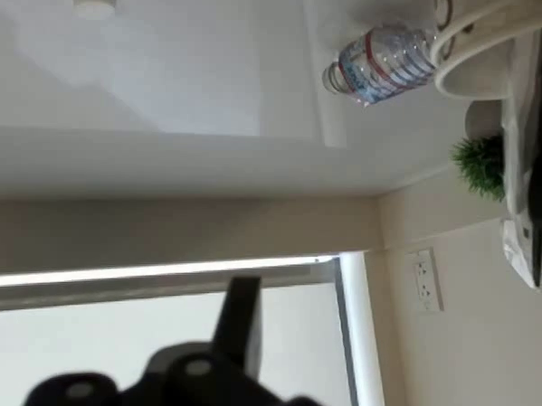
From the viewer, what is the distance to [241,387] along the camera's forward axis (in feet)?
0.312

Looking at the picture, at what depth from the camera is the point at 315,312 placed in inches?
48.54

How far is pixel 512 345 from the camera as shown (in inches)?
35.86

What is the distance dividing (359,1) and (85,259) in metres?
0.619

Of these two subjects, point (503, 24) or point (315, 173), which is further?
point (315, 173)

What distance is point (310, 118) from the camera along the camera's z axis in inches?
28.88

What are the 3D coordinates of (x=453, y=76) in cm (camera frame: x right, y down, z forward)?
(6.8, -4.7, 24.1)

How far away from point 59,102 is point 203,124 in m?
0.156

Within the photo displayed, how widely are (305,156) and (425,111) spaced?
0.195 metres

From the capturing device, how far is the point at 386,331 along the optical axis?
119.5 cm

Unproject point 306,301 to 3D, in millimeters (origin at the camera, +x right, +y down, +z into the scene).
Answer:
(66, 181, 1226)

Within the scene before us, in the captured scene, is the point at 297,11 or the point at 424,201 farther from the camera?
the point at 424,201

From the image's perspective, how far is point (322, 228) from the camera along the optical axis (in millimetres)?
1138

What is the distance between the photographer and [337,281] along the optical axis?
1255 millimetres

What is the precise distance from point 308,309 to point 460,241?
0.344 m

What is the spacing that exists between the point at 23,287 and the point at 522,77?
0.885m

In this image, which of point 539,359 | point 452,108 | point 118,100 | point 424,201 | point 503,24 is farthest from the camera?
point 424,201

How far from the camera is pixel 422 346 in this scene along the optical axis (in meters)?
1.117

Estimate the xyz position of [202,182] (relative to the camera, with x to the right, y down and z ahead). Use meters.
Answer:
(-0.097, -0.030, 0.952)

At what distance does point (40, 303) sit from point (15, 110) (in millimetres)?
447

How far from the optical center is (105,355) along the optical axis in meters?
0.104

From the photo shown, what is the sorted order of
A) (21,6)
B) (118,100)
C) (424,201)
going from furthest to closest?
(424,201) > (118,100) > (21,6)
